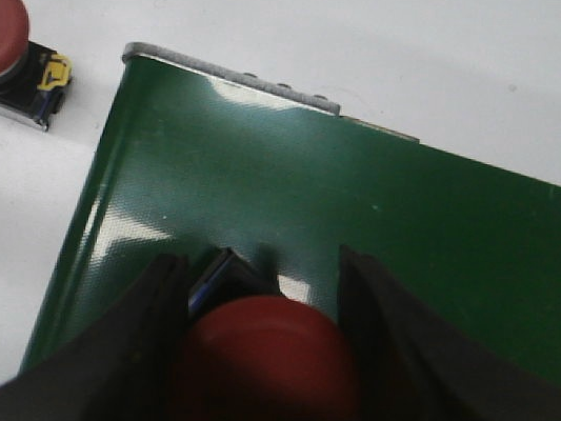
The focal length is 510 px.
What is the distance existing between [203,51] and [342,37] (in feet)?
0.245

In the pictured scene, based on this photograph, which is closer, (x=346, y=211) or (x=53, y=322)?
(x=53, y=322)

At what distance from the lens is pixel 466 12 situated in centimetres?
28.8

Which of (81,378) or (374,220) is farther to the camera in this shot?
(374,220)

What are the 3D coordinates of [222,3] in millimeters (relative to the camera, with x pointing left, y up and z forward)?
(30, 107, 261)

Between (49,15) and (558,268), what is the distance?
249 mm

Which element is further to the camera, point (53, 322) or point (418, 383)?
point (53, 322)

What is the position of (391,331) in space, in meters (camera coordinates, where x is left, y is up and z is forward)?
(-0.019, -0.021, 0.093)

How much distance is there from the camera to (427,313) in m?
0.098

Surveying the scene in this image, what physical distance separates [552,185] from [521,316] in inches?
2.03

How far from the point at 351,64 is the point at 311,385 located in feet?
0.666

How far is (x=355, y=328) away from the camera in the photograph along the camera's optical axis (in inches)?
4.70

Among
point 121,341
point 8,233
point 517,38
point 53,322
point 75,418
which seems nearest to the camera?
point 75,418

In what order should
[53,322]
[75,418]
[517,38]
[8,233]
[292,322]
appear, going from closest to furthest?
[75,418] < [292,322] < [53,322] < [8,233] < [517,38]

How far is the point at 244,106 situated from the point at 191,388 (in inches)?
4.22

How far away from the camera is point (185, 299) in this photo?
127 millimetres

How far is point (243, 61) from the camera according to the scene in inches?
10.22

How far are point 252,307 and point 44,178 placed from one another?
0.536 feet

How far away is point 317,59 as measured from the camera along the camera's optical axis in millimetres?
267

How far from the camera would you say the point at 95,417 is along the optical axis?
6.6cm

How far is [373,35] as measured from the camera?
0.275m

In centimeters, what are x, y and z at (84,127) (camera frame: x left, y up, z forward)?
(9.3, 3.9, 24.0)

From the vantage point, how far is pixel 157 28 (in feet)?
0.827
